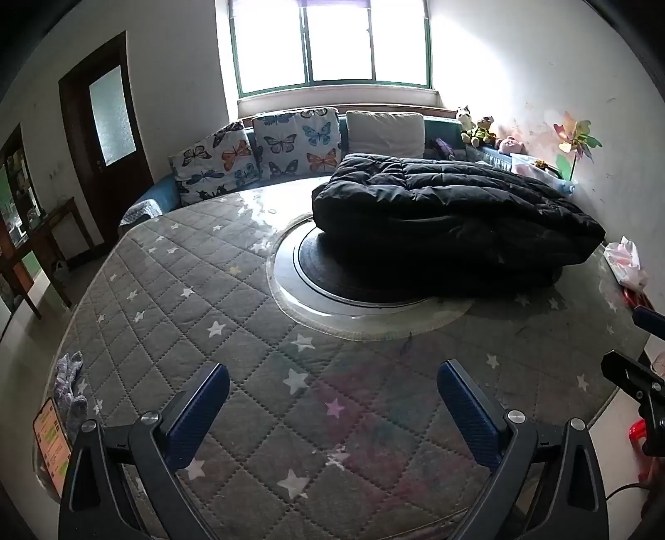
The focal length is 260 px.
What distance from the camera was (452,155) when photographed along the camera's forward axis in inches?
71.55

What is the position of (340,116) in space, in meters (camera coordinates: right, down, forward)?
(0.076, -1.314, 1.705)

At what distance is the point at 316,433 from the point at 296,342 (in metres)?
0.098

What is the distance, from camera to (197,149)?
60.36 inches

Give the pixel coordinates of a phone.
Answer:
[52, 440]

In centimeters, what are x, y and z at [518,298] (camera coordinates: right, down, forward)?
(24.8, 1.9, 27.2)

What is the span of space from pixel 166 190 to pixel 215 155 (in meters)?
0.441

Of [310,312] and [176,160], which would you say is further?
[176,160]

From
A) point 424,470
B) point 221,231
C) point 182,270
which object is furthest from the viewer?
point 221,231

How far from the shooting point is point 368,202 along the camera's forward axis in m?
0.306

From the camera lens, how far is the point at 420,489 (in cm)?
13.8

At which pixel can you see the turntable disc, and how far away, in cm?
(316, 274), 33.4 cm

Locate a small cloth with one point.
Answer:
[71,391]

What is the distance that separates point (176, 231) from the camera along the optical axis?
0.494 meters

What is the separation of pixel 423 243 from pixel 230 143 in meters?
1.812

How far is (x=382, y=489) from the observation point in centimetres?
14.3

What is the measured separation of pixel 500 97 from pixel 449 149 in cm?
79.1

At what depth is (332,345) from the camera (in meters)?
0.250

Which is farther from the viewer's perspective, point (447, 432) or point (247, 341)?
point (247, 341)

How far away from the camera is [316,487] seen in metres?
0.148

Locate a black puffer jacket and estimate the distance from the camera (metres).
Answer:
(449, 212), 0.290 metres

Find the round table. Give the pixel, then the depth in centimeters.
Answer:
[175,299], 32.2 centimeters
